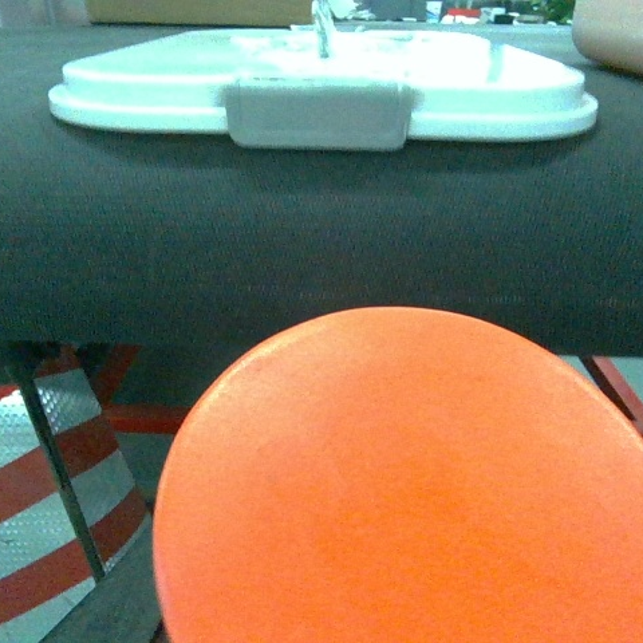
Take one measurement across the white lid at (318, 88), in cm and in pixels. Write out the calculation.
Real size ~ 20.4 cm
Edges: (56, 86), (583, 91)
Size in pixels = sqrt((583 - 56)**2 + (91 - 86)**2) = 527 px
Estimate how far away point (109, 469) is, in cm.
67.4
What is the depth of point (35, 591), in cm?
62.1
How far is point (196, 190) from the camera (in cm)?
18.6
